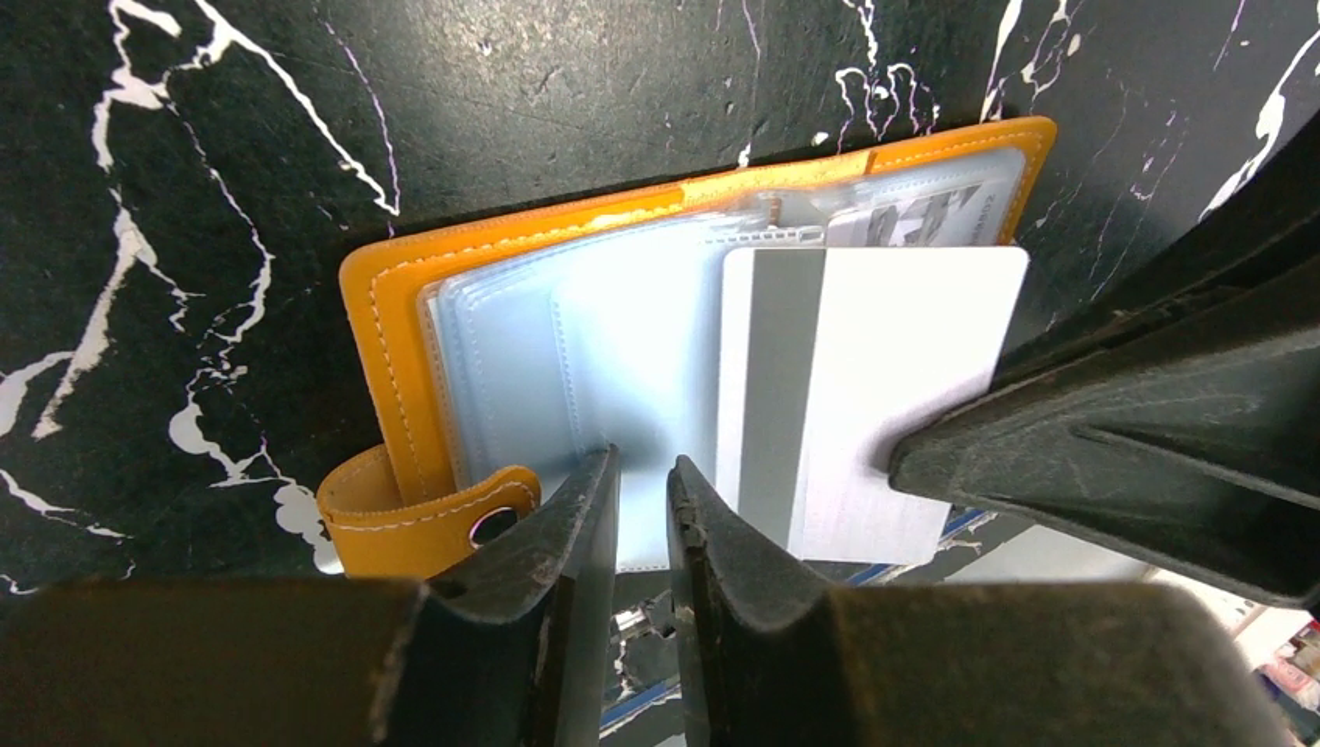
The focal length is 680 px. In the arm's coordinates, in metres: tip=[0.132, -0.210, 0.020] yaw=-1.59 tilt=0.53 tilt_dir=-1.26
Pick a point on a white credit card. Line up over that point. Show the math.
White credit card: at (855, 354)
Where the gripper would land: (637, 460)
Offset right in the picture: about 0.039 m
Offset up in the picture: about 0.028 m
Picture right, in the arm's axes = (cos(yaw), sin(yaw)) = (cos(-1.59), sin(-1.59)) = (-0.019, -1.000)
Picture up, in the arm's axes = (-sin(yaw), cos(yaw)) = (1.000, -0.019)
Move = offset right * picture right + offset up * picture up = 0.039 * (-0.019, -1.000) + 0.028 * (1.000, -0.019) = (0.027, -0.040) m
Goal = tip + move = (0.132, -0.210) + (0.027, -0.040) = (0.159, -0.250) m
Length of the move = sqrt(0.027^2 + (-0.040)^2) = 0.048 m
Lined up before moving (within 0.02 m)? 0.048 >= 0.02, so no
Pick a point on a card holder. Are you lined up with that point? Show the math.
Card holder: at (400, 512)
Where the gripper would land: (637, 460)
Offset right in the picture: about -0.049 m
Offset up in the picture: about 0.020 m, after correcting for the viewing angle (in raw pixels, the point is below the landing spot)
Picture right, in the arm's axes = (cos(yaw), sin(yaw)) = (cos(-1.59), sin(-1.59)) = (-0.019, -1.000)
Picture up, in the arm's axes = (-sin(yaw), cos(yaw)) = (1.000, -0.019)
Move = offset right * picture right + offset up * picture up = -0.049 * (-0.019, -1.000) + 0.020 * (1.000, -0.019) = (0.021, 0.049) m
Goal = tip + move = (0.132, -0.210) + (0.021, 0.049) = (0.153, -0.161) m
Length of the move = sqrt(0.021^2 + 0.049^2) = 0.053 m
Lined up (within 0.02 m)? 0.053 >= 0.02, so no
